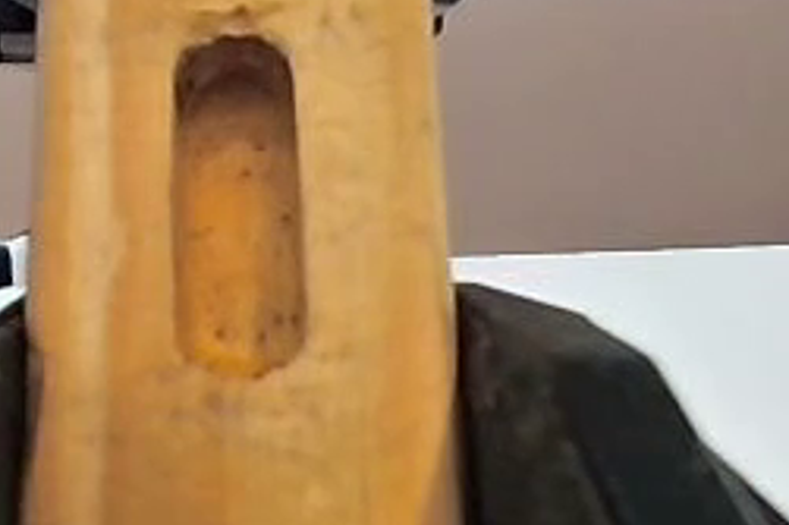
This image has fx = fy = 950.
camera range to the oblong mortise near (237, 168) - 9.4 cm.
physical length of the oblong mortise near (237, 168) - 3.4 cm.
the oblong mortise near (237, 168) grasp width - 1.2 cm.
